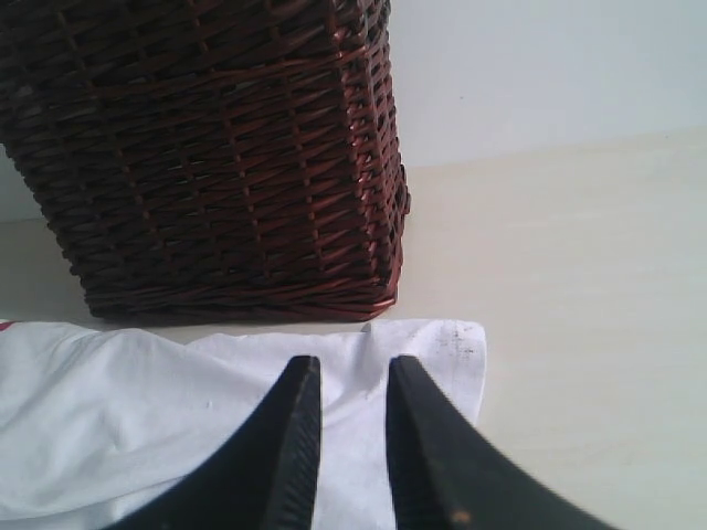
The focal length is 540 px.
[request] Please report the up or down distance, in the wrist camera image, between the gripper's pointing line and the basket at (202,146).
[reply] 0.6 cm up in the tool frame.
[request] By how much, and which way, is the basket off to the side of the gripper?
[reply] 9.9 cm left to line up with the basket.
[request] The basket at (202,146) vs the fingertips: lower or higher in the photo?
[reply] In the photo, the basket at (202,146) appears higher than the fingertips.
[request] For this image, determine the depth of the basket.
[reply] The depth is 37.0 cm.
